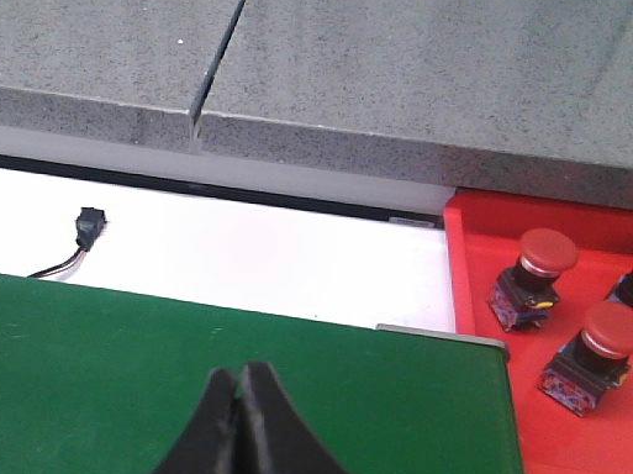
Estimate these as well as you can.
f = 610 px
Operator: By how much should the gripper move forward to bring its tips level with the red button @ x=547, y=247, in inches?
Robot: approximately 11 inches
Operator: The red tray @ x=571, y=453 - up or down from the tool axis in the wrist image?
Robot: down
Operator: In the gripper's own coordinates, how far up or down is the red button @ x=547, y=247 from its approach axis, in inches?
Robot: down 3 inches
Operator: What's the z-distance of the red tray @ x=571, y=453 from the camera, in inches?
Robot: approximately 15 inches
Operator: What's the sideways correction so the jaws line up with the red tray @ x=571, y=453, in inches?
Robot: right 8 inches
